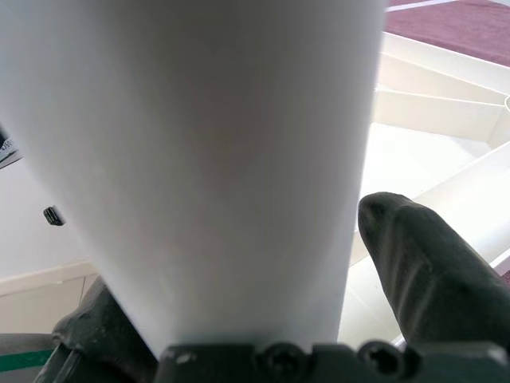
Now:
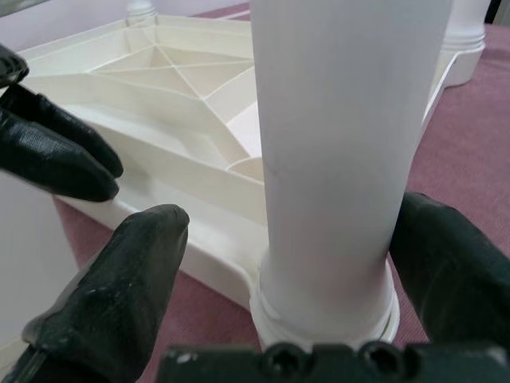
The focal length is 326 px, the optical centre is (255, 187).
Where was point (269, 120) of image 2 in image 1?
[225, 299]
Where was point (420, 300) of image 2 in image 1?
on the gripper
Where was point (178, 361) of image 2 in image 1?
on the gripper
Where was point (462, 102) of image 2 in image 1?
out of view
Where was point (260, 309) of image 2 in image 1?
out of view
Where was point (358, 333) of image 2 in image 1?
out of view
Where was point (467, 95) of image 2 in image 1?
out of view
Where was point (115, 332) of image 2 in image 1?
on the gripper
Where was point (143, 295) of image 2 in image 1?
on the gripper
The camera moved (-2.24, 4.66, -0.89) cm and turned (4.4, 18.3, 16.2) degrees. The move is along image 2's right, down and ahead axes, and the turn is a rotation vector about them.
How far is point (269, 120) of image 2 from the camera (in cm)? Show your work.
Same point in image 1: (225, 299)
Lens distortion: small
Corrected for the turn = (225, 299) rotated by (-4.4, -18.3, -16.2) degrees = (153, 357)
Parallax in y = 357 - 120 = 237 px
Pixels from centre = 357 - 187 = 170 px
Depth = (focal length · move down - pixels from centre · move ahead) / parallax = (326 · 4.66 - 170 · (-0.89)) / 237 = (1519.16 - (-151.3)) / 237 = 1670.46 / 237 = 7.0 cm
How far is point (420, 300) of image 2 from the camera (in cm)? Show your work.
Same point in image 1: it moves with the camera, so can't triangulate
Depth by eye ≈ 7.6 cm
